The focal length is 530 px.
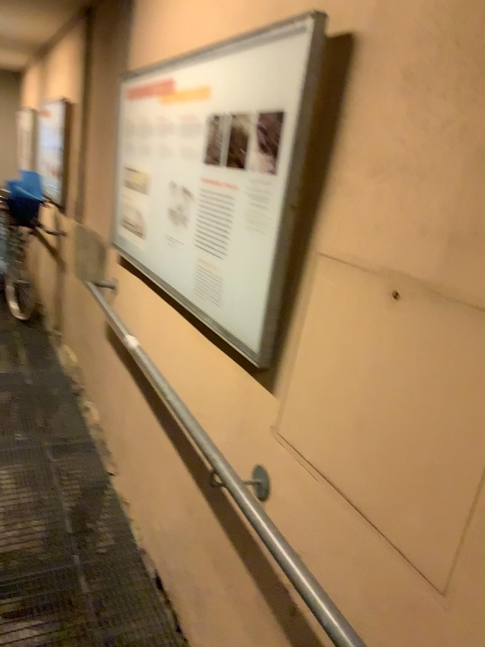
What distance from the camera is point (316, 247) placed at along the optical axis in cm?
130

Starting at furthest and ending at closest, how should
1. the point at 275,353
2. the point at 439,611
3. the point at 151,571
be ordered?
the point at 151,571
the point at 275,353
the point at 439,611

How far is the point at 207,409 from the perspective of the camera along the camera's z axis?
1771mm

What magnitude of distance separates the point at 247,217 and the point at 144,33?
4.39ft

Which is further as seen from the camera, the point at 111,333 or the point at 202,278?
the point at 111,333

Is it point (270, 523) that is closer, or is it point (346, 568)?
point (346, 568)

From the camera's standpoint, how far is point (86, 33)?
398 cm

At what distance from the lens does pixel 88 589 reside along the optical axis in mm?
2049

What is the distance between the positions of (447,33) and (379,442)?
80 centimetres

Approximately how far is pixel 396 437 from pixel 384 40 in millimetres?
821

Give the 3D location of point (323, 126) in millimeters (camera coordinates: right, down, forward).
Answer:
(202, -469, 1321)

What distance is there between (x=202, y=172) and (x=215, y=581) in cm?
148

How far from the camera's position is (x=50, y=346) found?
4410 millimetres

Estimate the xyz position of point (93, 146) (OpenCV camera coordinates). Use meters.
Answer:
(-1.08, -1.24, 3.90)

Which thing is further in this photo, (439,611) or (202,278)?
(202,278)

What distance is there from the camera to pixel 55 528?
2328 mm

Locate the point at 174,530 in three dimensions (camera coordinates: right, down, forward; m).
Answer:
(-0.27, 0.87, 2.18)

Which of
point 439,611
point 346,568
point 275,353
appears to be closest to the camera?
point 439,611

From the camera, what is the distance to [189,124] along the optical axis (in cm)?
207

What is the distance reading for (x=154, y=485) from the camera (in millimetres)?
2256

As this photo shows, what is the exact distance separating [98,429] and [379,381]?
7.91ft

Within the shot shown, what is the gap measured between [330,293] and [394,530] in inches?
20.7

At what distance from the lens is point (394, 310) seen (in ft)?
3.53
